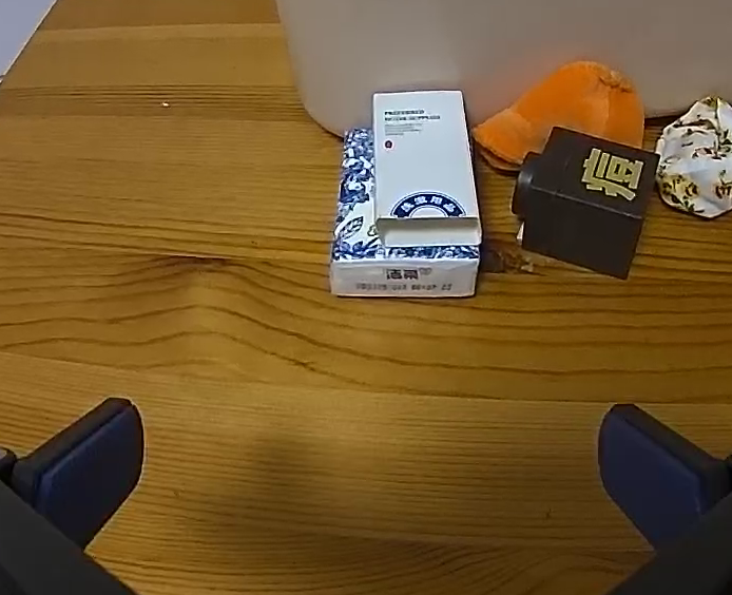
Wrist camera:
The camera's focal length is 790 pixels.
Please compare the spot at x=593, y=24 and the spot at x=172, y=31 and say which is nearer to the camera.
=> spot at x=593, y=24
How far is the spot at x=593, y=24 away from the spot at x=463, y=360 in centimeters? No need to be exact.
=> 12
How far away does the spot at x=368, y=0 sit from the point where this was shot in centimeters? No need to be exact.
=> 24
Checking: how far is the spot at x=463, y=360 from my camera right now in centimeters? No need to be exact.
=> 25
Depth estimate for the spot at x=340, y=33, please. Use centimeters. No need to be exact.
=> 25
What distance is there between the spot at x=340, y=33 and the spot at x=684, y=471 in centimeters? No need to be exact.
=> 19
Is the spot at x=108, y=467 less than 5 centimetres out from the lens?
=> No.
